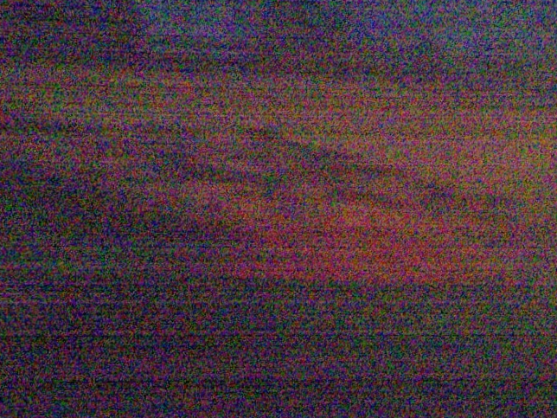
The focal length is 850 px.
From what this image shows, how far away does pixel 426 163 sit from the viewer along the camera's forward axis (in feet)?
96.2

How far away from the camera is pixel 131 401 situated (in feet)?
11.3

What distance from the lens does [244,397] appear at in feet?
12.1

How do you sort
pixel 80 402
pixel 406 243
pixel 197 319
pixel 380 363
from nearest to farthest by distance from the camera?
pixel 80 402, pixel 197 319, pixel 380 363, pixel 406 243

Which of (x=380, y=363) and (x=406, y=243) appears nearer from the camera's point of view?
(x=380, y=363)

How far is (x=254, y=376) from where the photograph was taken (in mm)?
4335

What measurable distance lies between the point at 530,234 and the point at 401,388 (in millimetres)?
25748

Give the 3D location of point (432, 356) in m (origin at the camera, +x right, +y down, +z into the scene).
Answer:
(0.88, 0.81, 4.75)

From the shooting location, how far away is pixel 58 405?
324cm

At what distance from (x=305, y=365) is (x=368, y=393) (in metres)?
0.38

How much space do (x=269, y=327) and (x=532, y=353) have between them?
1.68m

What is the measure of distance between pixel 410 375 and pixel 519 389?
766mm

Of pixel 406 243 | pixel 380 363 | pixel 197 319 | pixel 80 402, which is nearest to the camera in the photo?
pixel 80 402

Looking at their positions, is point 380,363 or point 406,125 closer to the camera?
point 380,363

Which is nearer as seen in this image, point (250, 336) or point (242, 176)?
point (250, 336)

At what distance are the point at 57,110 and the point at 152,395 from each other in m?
27.7

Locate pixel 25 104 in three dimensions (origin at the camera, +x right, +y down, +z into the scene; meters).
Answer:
(-8.04, -3.19, 30.19)

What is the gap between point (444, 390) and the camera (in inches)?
185

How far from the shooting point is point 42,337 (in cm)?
382

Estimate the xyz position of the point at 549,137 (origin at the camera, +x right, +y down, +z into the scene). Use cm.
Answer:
(946, -246, 2901)

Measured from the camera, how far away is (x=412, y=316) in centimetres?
477

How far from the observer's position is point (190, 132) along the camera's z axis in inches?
1174

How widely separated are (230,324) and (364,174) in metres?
25.4
